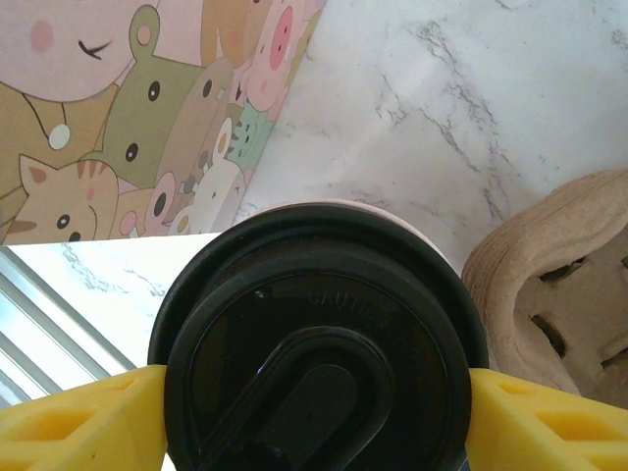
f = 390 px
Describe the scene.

A round black lid sits between two yellow gripper fingers, above a white marbled surface. A brown pulp carrier is on the right, and something printed with cartoon animals is at the upper left. Pale, silvery parallel strips show at the left edge.

As seen in the photo, which lies farther from the camera: the round black lid at pixel (x=314, y=343) or the brown pulp carrier at pixel (x=559, y=285)? Use a full sentence.

Depth comparison of the round black lid at pixel (x=314, y=343) and the brown pulp carrier at pixel (x=559, y=285): the farther is the brown pulp carrier.

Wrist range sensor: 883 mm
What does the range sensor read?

883 mm

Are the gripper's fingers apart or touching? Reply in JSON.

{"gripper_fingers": "apart"}

Tell me how far into the scene the point at pixel (x=146, y=118) sits, measured from the camera. No need to be exact. Use a full sentence.

The z-distance from the camera to the point at pixel (x=146, y=118) is 11 centimetres.

